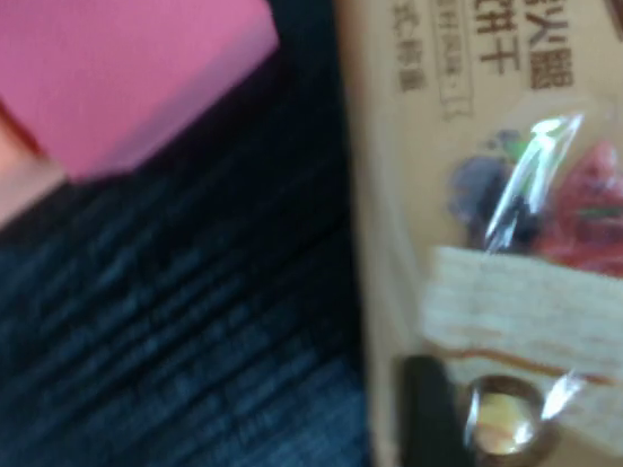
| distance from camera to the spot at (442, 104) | 11.3 cm |
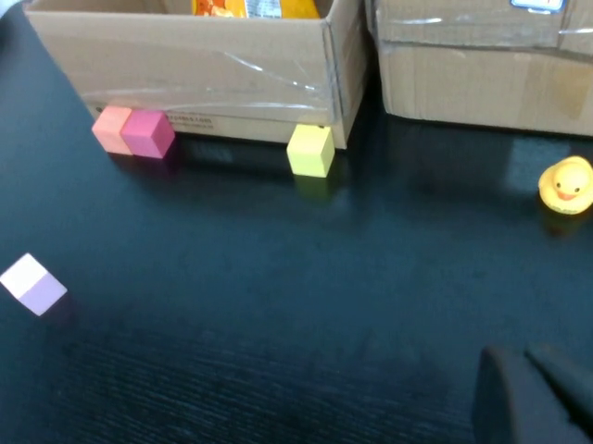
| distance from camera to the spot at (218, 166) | 58.5 cm |
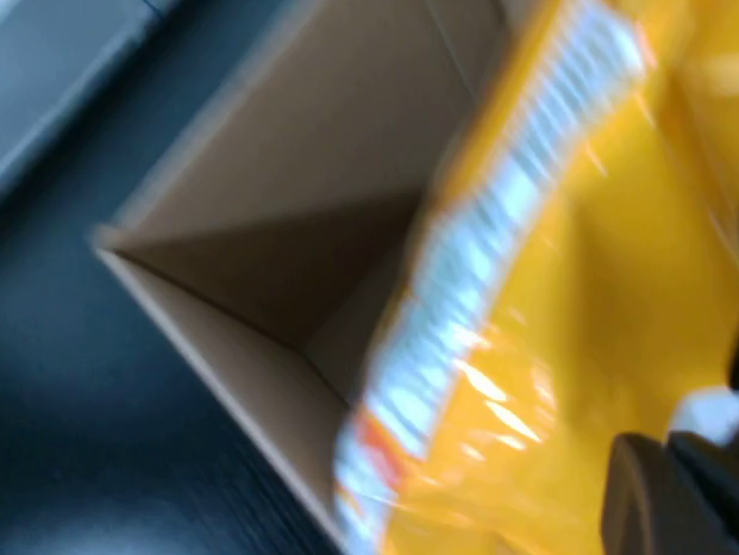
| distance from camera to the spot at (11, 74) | 59.5 cm |
